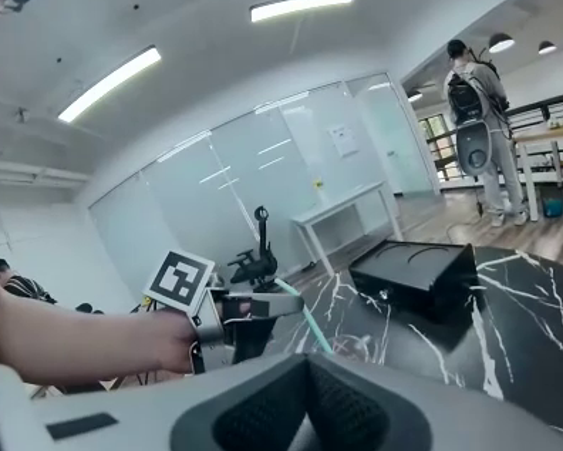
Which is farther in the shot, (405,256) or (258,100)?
(258,100)

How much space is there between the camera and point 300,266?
3.20m

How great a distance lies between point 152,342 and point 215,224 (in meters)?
2.95

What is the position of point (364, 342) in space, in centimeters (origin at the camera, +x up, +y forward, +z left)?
(-16.1, 25.5, -11.3)

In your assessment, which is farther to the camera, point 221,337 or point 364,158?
point 364,158

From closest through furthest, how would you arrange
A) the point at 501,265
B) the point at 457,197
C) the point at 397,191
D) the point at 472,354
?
1. the point at 472,354
2. the point at 501,265
3. the point at 457,197
4. the point at 397,191

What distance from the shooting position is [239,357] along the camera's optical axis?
0.25 m

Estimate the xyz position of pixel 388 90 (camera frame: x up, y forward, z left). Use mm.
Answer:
(2490, 3273, -1862)

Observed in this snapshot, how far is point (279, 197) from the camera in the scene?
10.206ft

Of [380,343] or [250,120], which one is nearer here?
[380,343]

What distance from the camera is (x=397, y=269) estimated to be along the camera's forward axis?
0.38 m

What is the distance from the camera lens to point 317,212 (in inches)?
88.46

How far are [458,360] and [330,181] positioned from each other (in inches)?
123.43

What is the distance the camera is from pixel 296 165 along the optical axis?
3.10m

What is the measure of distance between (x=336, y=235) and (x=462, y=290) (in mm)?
2917

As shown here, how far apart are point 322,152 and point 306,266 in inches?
68.58

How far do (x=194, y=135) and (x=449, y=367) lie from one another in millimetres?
3462

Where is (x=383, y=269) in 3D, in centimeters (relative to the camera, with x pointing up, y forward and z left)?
(-9.2, 41.6, -21.6)

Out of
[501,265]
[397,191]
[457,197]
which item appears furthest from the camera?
[397,191]

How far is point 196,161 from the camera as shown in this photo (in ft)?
9.74

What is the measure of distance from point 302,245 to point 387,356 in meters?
2.91

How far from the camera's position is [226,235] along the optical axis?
10.064 feet

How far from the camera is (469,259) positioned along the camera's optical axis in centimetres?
30.3
